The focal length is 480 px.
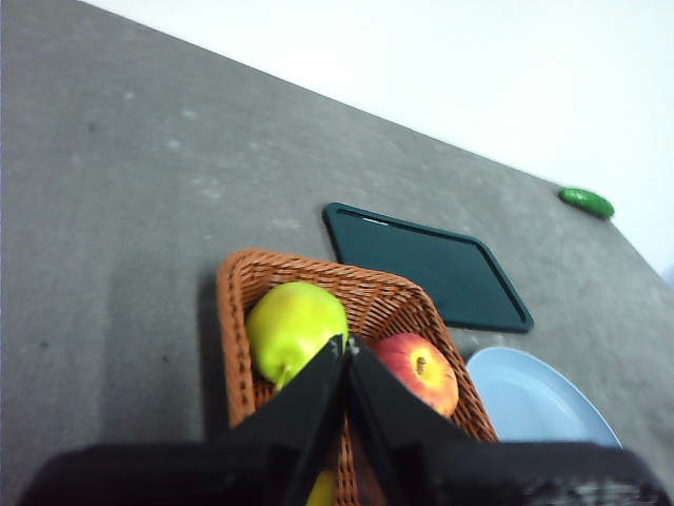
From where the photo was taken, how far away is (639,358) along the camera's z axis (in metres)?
0.692

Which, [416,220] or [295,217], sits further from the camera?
[416,220]

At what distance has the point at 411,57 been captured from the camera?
2.668 ft

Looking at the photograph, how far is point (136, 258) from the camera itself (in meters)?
0.383

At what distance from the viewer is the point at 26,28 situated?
0.531 m

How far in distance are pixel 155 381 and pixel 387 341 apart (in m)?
0.159

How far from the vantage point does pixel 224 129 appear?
586mm

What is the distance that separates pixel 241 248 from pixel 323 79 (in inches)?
18.06

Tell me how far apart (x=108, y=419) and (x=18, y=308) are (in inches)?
3.77

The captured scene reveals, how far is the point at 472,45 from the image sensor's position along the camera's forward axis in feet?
2.705

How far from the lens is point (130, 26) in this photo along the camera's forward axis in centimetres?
65.0

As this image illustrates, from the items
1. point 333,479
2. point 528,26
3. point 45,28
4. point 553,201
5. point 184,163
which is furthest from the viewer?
point 553,201

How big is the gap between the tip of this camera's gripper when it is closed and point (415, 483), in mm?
73

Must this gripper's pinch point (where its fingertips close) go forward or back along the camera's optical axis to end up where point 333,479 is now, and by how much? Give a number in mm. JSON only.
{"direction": "back", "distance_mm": 22}

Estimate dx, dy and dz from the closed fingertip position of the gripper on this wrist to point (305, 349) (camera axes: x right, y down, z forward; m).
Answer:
(-0.025, 0.033, 0.169)

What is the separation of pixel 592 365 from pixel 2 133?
68.7 centimetres

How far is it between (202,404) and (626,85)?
1.012 m

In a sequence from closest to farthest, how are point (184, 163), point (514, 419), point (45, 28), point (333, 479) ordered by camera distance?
point (333, 479) → point (514, 419) → point (184, 163) → point (45, 28)

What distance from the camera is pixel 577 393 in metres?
0.506

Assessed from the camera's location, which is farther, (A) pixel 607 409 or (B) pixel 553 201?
(B) pixel 553 201

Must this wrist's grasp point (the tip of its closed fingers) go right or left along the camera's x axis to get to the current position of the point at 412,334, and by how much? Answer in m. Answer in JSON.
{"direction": "right", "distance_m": 0.050}

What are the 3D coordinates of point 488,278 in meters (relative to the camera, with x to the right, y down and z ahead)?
(0.189, 0.033, 0.632)

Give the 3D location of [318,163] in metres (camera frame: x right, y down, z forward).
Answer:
(-0.036, -0.120, 0.639)

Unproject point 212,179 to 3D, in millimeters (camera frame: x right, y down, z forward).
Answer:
(-140, -78, 503)

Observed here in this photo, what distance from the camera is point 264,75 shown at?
0.755 m

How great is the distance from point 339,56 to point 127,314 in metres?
0.589
